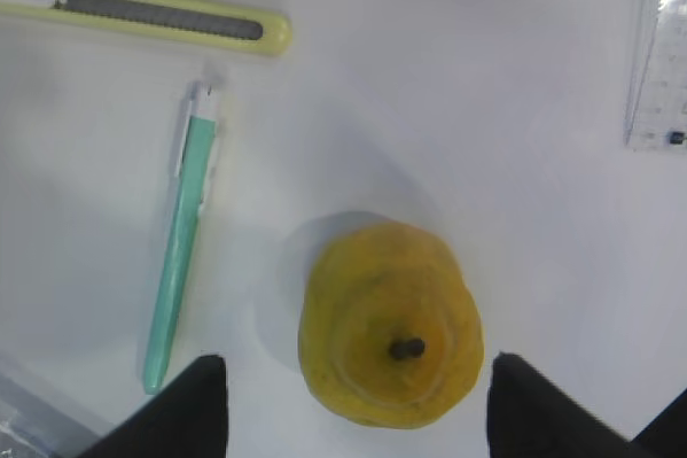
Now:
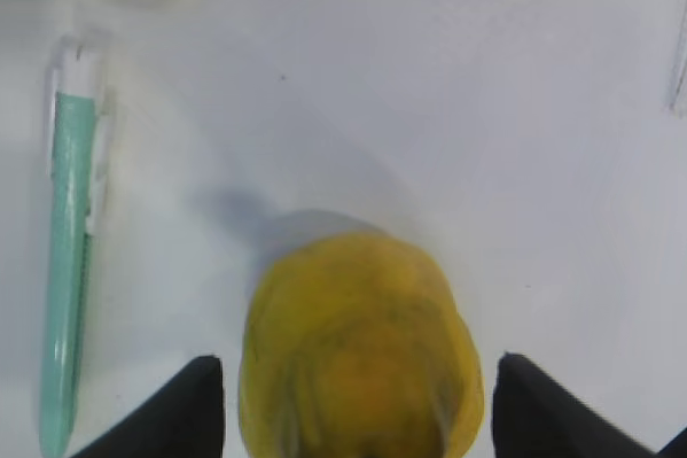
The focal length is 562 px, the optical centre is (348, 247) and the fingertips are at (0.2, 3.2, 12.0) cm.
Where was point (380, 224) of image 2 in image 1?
[408, 222]
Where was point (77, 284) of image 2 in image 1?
[187, 253]
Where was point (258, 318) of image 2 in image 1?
[318, 277]
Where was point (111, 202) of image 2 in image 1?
[216, 196]
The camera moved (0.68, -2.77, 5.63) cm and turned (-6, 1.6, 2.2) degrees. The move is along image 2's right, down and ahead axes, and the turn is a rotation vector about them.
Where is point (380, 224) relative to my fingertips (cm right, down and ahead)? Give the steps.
Same point in image 1: (408, 222)
Lens distortion: small
Corrected for the turn = (408, 222) rotated by (6, -1.6, -2.2) degrees = (391, 161)
Shift in y = 161 − 224 = -63 px
Pixels from centre = 161 − 247 = -86 px
Depth = (focal length × move down − pixels from centre × move ahead) ÷ shift = (562 × (-2.77) − (-86) × 5.63) ÷ (-63) = (-1556.74 − (-484.18)) ÷ (-63) = -1072.56 ÷ (-63) = 17.0 cm
Right of the camera = (x − centre x) × depth ÷ focal length = (380 − 348) × 17.0 ÷ 562 = 1.0 cm
Down from the camera = (y − centre y) × depth ÷ focal length = (224 − 247) × 17.0 ÷ 562 = -0.7 cm
From the fingertips = (right, down, depth) − fingertips = (1.0, -0.7, 17.0) − (0.2, 3.2, 12.0) = (0.8, -3.9, 5.0) cm
Between the fingers? no
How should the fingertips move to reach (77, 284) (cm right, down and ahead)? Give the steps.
Same point in image 1: (187, 253)
Lens distortion: small
Corrected for the turn = (187, 253) rotated by (6, -1.6, -2.2) degrees = (168, 200)
Shift in x = 168 − 77 = 91 px
Pixels from centre = 168 − 348 = -180 px
Depth = (focal length × move right − pixels from centre × move ahead) ÷ shift = (562 × 0.68 − (-180) × 5.63) ÷ 91 = (382.16 − (-1013.4)) ÷ 91 = 1395.56 ÷ 91 = 15.3 cm
Right of the camera = (x − centre x) × depth ÷ focal length = (77 − 348) × 15.3 ÷ 562 = -7.4 cm
Down from the camera = (y − centre y) × depth ÷ focal length = (284 − 247) × 15.3 ÷ 562 = 1.0 cm
From the fingertips = (right, down, depth) − fingertips = (-7.4, 1.0, 15.3) − (0.2, 3.2, 12.0) = (-7.6, -2.2, 3.3) cm
Between the fingers? no
